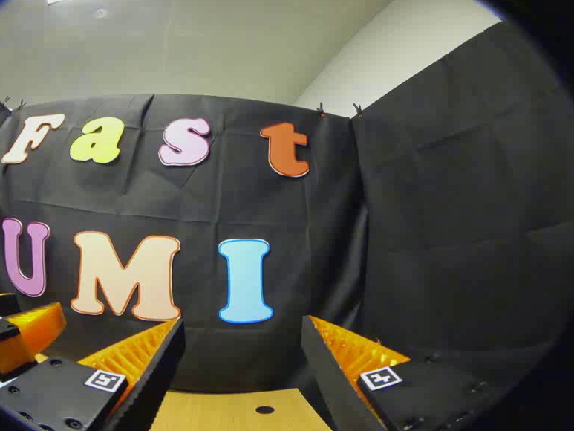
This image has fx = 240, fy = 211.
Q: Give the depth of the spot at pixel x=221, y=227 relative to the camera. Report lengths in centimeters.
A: Looks like 72.8 cm.
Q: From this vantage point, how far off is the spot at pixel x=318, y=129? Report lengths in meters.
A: 0.991 m.
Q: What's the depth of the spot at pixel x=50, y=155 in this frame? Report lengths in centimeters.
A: It's roughly 52.7 cm from the lens.
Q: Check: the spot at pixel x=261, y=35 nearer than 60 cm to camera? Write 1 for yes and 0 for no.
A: 0
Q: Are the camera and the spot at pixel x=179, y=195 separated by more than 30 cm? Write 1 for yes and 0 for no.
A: 1
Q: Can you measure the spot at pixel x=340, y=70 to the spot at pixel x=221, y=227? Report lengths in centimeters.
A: approx 163.0 cm
